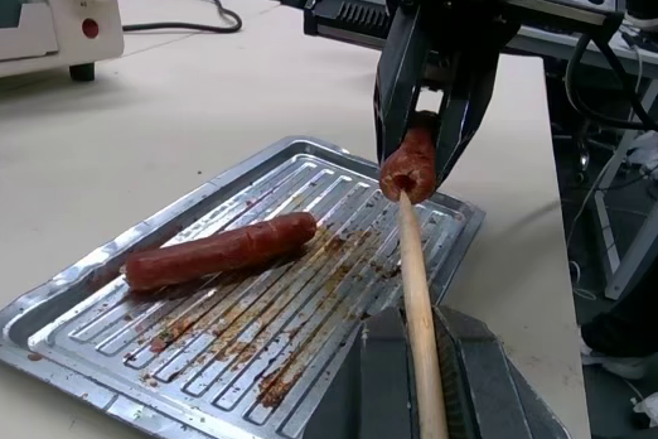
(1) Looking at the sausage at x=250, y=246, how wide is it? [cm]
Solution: ~1.6 cm
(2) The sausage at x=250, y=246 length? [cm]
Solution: ~8.6 cm
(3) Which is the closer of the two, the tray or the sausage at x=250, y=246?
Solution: the tray
